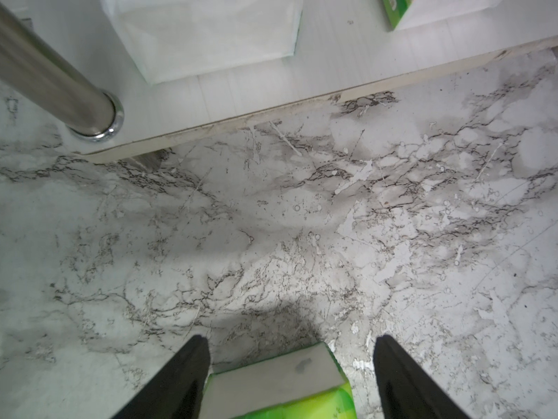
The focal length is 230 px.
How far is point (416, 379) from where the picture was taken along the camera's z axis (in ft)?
0.22

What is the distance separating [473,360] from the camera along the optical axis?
0.21m

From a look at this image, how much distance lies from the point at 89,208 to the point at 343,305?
222mm

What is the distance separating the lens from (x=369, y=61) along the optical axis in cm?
15.8

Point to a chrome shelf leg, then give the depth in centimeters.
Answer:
[36,69], 9.3 centimeters

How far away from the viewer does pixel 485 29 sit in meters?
0.17

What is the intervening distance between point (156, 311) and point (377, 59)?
0.24 metres

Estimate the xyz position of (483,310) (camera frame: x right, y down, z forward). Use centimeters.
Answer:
(19.5, 9.0, 21.5)

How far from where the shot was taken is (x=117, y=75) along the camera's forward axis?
141mm

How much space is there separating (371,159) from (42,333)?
11.73 inches

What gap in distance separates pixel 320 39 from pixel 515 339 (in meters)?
0.30

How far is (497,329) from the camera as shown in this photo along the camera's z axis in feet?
0.70

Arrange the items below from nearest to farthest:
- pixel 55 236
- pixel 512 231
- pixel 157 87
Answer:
pixel 157 87 < pixel 55 236 < pixel 512 231

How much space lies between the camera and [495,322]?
0.704 ft

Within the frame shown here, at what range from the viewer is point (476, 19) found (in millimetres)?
171

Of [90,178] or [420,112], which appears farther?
[420,112]

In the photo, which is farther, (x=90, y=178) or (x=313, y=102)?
(x=90, y=178)

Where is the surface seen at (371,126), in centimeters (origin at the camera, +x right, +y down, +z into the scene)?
(8.9, -7.4, 22.3)
